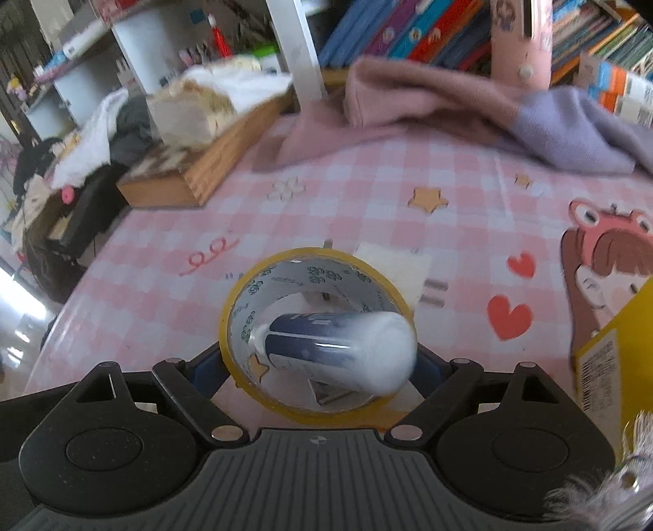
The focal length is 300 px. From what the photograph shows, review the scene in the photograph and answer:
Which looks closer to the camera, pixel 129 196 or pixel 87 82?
pixel 129 196

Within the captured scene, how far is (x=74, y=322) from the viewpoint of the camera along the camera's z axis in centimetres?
26.7

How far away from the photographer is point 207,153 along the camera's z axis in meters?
0.309

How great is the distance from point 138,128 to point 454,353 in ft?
1.887

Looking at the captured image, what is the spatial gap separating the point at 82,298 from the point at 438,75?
478mm

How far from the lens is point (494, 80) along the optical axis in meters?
0.291

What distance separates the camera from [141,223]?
34.3 centimetres

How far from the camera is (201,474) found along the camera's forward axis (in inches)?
1.72

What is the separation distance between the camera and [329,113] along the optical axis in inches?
12.22

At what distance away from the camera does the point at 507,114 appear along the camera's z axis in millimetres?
227

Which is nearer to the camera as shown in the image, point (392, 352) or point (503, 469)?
point (503, 469)

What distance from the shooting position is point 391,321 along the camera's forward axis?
0.102 metres

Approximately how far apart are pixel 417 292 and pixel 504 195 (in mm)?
137

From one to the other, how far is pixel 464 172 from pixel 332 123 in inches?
5.89

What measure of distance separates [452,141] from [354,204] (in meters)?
0.149

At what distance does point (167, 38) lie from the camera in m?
0.510

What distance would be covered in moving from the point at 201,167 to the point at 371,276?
0.261 m

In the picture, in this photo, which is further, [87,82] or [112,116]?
[87,82]

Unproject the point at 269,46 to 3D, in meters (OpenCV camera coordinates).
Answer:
(-0.081, -0.388, 0.416)

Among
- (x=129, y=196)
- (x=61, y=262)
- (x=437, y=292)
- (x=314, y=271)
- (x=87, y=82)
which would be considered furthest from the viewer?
(x=87, y=82)

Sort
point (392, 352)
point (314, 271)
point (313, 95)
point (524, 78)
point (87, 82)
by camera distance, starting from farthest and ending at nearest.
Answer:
point (87, 82), point (313, 95), point (524, 78), point (314, 271), point (392, 352)

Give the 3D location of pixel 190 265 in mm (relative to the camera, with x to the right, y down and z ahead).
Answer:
(-118, -6, 270)

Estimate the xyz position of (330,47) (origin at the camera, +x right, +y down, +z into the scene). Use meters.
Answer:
(0.022, -0.351, 0.382)
